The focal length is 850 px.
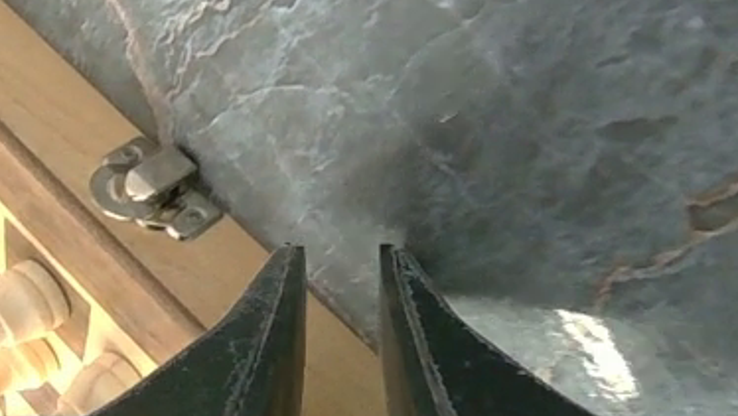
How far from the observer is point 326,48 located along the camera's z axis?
0.135m

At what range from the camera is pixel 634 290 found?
122 millimetres

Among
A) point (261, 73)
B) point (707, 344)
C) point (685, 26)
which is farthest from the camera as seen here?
point (261, 73)

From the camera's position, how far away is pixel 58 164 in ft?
0.565

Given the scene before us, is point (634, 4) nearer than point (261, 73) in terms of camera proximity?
Yes

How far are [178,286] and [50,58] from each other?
0.205ft

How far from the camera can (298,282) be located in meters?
0.127

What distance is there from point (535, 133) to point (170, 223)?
0.274ft

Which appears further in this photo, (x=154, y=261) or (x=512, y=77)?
(x=154, y=261)

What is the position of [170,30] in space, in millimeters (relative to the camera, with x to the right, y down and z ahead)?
(-38, -34, 159)

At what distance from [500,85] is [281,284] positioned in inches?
1.62

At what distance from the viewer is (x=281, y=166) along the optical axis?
0.160m

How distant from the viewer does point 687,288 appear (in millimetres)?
116

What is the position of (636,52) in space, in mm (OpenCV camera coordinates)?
(32, -19, 102)

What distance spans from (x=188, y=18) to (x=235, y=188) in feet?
0.121

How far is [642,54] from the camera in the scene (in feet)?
0.333

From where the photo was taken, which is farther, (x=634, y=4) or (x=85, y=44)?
(x=85, y=44)

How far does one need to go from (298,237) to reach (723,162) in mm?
87

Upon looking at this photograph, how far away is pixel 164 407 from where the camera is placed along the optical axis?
0.264 feet

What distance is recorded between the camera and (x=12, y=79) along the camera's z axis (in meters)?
0.180

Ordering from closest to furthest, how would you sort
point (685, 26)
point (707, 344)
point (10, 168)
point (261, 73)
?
point (685, 26) < point (707, 344) < point (261, 73) < point (10, 168)

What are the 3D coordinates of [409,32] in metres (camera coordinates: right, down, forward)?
(0.006, -0.026, 0.122)
